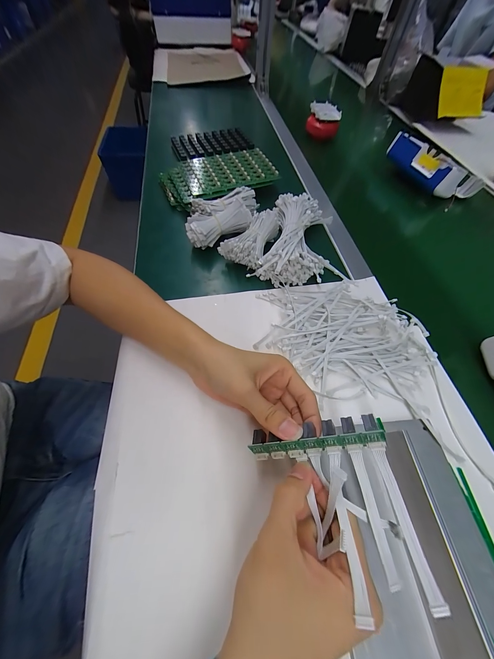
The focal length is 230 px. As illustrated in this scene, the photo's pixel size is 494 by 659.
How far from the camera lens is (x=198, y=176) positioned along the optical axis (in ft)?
1.537

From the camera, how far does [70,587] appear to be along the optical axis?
267 mm

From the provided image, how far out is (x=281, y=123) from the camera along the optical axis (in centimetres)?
64.9

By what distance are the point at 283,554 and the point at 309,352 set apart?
196 mm

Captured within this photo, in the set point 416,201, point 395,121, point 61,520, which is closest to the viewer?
point 61,520

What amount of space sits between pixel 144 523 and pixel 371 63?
1412mm

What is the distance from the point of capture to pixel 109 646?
0.180 m

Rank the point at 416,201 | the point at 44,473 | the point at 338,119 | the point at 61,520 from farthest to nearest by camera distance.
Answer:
the point at 338,119, the point at 416,201, the point at 44,473, the point at 61,520

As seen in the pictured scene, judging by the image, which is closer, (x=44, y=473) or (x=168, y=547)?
(x=168, y=547)

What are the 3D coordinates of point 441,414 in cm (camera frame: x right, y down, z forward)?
(22.8, 10.0, 27.1)

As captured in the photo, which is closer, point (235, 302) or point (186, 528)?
point (186, 528)

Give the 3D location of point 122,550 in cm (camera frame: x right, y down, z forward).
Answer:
(-11.1, 19.7, 20.6)

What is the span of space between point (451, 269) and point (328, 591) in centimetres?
71.1

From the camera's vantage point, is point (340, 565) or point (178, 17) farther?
point (178, 17)

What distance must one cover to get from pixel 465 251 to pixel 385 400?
51.9cm

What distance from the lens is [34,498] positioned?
316mm

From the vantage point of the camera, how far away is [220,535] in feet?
0.701

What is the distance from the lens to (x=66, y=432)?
361mm

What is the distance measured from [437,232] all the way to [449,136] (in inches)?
16.41

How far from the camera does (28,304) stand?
0.865ft

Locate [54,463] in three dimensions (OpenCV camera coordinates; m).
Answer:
(-0.289, 0.201, 0.346)

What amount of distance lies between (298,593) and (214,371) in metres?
0.153

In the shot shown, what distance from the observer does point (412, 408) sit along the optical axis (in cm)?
27.3
